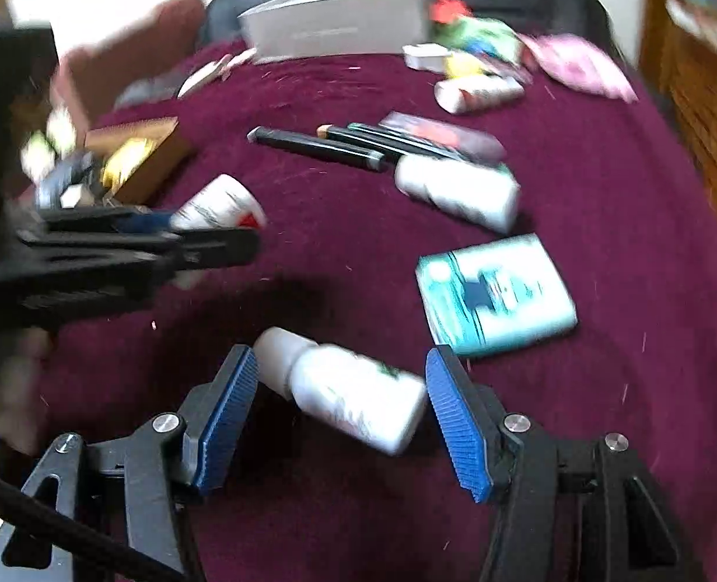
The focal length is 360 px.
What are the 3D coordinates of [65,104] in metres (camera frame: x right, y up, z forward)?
(-1.198, 0.739, 0.948)

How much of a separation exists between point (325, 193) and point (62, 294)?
20.6cm

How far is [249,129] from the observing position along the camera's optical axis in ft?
1.137

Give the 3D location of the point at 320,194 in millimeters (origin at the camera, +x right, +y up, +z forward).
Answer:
(-28, 72, 260)

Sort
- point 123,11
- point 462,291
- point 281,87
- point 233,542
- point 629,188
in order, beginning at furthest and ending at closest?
1. point 123,11
2. point 281,87
3. point 629,188
4. point 462,291
5. point 233,542

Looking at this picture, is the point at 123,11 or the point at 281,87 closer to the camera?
the point at 281,87

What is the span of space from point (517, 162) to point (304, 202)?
0.568 feet

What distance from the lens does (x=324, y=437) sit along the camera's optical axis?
157mm

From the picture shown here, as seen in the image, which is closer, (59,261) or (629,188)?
(59,261)

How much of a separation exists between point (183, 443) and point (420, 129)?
0.930ft

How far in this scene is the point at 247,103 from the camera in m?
0.394

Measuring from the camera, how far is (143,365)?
18.9 cm

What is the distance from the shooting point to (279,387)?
0.488 ft

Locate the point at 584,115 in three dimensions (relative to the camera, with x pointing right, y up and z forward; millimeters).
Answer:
(245, 179, 293)

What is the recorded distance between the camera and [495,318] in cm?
16.2

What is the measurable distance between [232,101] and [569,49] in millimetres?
457

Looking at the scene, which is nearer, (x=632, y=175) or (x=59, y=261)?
(x=59, y=261)

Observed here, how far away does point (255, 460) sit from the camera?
15.3 cm

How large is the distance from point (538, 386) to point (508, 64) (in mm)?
407

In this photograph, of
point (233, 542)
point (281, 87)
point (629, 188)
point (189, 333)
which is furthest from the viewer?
point (281, 87)

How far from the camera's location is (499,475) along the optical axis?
65 mm

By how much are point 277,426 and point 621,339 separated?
188 mm

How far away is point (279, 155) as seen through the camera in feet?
0.995
